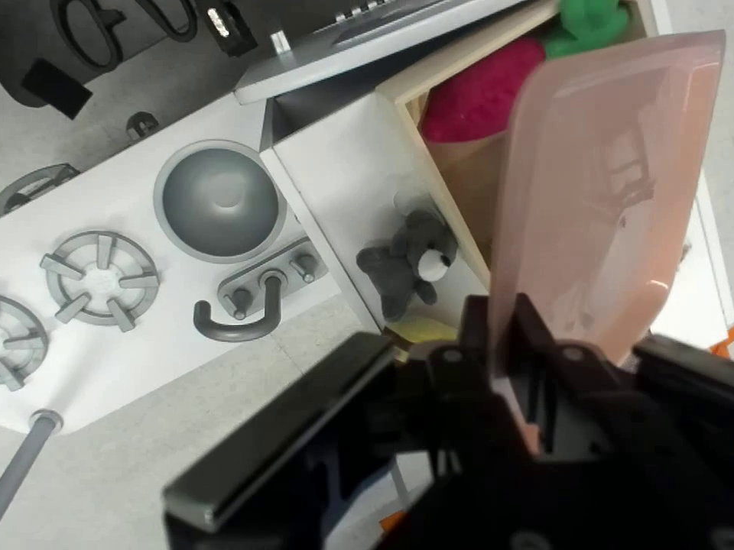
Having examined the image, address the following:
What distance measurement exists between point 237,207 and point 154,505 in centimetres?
106.9

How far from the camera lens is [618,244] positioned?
0.21 metres

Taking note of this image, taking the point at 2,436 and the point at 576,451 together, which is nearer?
the point at 576,451

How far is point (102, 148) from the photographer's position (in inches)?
43.38

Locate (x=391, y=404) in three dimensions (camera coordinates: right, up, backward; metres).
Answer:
(0.005, -0.026, -0.112)

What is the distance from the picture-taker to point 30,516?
56.54 inches

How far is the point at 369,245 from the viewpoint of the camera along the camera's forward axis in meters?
0.36

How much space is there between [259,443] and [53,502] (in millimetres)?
1624

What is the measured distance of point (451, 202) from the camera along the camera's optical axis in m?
0.29

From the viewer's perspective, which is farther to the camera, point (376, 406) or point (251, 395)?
point (251, 395)

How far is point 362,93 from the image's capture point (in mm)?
343

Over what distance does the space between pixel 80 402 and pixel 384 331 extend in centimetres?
61.3

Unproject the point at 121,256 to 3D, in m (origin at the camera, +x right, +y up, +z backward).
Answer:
(-0.308, 0.024, -0.724)

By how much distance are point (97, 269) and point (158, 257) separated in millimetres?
73

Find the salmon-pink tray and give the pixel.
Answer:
(601, 176)

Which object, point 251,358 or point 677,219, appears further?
point 251,358

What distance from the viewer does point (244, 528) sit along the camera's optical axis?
0.08m

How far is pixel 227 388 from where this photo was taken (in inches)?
54.14
